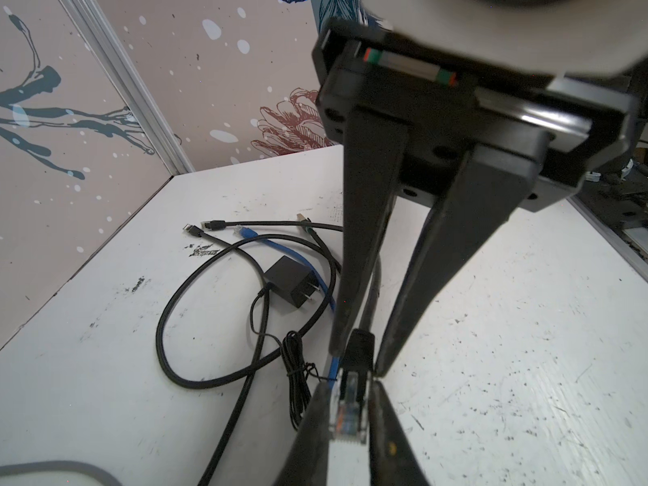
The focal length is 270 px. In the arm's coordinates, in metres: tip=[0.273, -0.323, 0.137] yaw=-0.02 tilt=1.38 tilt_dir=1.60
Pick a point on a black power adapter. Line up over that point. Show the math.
Black power adapter: pixel (290, 284)
Where the gripper would land: (345, 395)
Error right in the image ≈ -0.081 m
Error up in the image ≈ 0.155 m
Image right, in the arm's axes = (cos(yaw), sin(yaw)) = (cos(-0.02), sin(-0.02)) = (1.000, -0.020)
Image up, in the arm's axes = (-sin(yaw), cos(yaw)) = (0.020, 1.000)
Move = error right · image right + error up · image up = -0.081 · (1.000, -0.020) + 0.155 · (0.020, 1.000) = (-0.078, 0.157) m
Goal = tip + move = (0.273, -0.323) + (-0.078, 0.157) = (0.195, -0.166) m
Length of the move = √((-0.078)² + 0.157²) = 0.175 m
Lined up before moving (within 0.02 m)? 0.175 ≥ 0.02, so no
